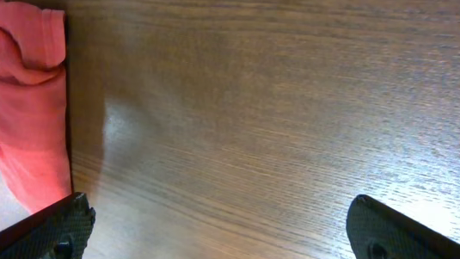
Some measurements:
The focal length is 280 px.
Q: Would the hand remain short of the fabric seen at x=7, y=102 following a 9 centimetres forward move along its axis?
A: yes
Q: Could you tell me how far to the left or right the fabric seen at x=7, y=102 is from the fingers?
A: left 18.4 centimetres
